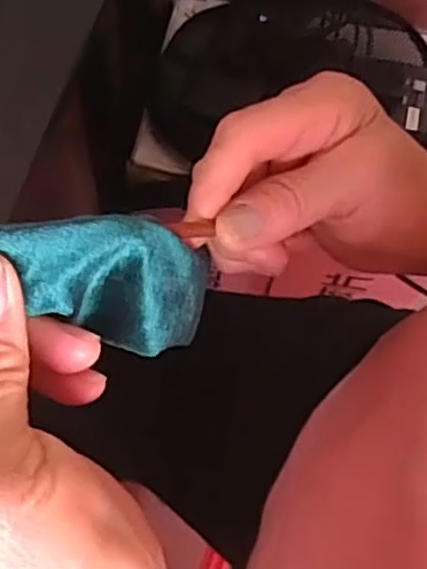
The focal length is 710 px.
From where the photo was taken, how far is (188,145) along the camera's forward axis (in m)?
0.66

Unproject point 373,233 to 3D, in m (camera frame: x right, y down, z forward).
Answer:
(0.063, -0.021, 0.290)

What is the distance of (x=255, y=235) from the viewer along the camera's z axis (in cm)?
27.6

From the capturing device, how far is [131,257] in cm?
22.4

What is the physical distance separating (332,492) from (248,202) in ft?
0.43

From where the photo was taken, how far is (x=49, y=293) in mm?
199

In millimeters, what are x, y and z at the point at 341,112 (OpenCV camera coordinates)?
(49, -67, 279)

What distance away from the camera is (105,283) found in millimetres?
225

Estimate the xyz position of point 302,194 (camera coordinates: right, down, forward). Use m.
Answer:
(0.034, -0.035, 0.278)

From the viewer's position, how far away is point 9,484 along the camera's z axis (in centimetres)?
15.7

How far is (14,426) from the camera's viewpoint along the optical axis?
0.17 metres

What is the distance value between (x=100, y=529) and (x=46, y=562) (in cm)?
1.6

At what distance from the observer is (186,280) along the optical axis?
0.844 feet

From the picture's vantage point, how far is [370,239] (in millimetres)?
293

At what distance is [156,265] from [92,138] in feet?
1.79

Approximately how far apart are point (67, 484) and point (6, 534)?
0.02 metres

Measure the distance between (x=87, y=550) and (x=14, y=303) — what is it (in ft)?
0.20
